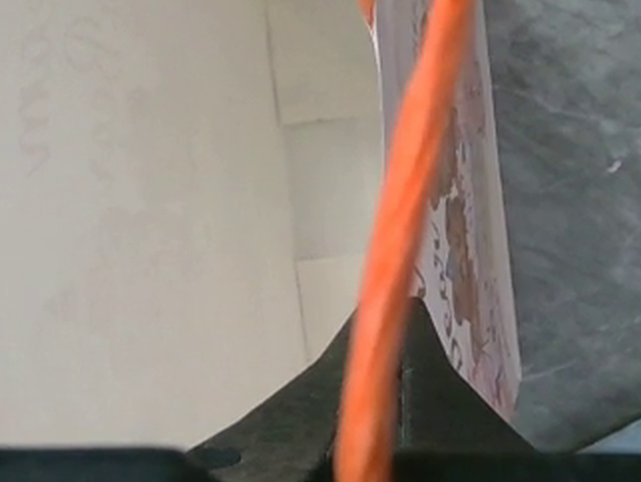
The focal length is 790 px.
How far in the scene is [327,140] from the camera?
1.297 feet

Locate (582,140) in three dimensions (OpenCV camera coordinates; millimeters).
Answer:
(128, -49, 369)

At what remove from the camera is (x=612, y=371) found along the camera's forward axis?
0.379 m

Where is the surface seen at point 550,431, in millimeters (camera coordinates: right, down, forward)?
(118, 97, 392)

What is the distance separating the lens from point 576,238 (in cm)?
37.6

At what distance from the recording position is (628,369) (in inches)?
14.85

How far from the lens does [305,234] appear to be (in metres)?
0.399

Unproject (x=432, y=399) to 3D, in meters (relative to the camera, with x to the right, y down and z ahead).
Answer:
(0.014, 0.019, 0.094)

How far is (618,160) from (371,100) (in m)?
0.125

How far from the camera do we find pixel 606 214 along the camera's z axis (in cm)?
37.1

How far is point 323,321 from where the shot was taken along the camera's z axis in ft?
1.292

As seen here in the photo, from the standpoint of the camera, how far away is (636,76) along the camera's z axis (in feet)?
1.176

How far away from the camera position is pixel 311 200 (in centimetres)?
40.1
